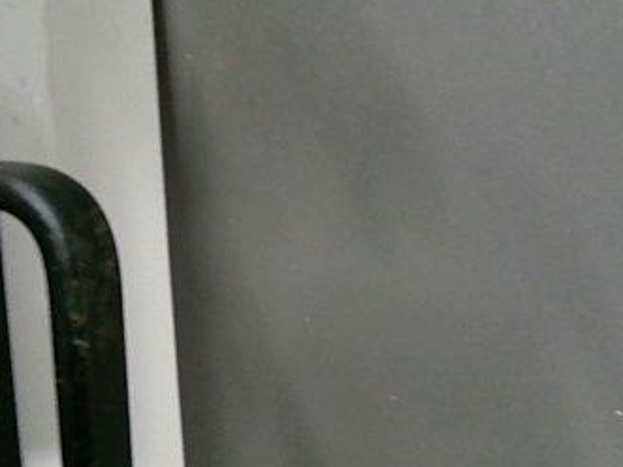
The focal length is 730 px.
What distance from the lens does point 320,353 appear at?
284mm

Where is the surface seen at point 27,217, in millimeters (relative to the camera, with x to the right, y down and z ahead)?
(-44, -2, 118)

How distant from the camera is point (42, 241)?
0.12 m

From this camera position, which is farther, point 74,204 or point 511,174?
point 511,174

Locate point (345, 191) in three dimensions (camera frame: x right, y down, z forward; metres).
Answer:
(0.013, -0.016, 0.273)

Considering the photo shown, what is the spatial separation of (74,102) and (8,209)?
115 mm

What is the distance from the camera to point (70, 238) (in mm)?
116

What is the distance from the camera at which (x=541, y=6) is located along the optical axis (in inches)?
9.67

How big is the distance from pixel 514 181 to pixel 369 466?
0.12m

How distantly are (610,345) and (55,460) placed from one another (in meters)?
0.19

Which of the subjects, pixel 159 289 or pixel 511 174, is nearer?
pixel 511 174

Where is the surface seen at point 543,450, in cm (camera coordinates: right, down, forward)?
(8.7, 8.2, 26.5)

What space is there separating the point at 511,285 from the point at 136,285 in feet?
0.44

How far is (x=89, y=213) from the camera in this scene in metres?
0.12

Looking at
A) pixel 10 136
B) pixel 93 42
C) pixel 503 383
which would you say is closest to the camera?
pixel 10 136

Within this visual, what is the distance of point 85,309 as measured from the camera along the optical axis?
0.12 metres

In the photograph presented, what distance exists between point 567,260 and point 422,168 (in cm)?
6.2

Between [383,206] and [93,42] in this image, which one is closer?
[93,42]

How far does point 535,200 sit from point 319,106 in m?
0.09

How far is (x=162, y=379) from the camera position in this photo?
27.8 centimetres

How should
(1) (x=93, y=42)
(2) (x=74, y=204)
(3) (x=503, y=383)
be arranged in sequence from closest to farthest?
(2) (x=74, y=204) < (1) (x=93, y=42) < (3) (x=503, y=383)

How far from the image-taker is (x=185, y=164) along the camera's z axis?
0.949 ft

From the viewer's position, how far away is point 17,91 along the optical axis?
0.509 feet
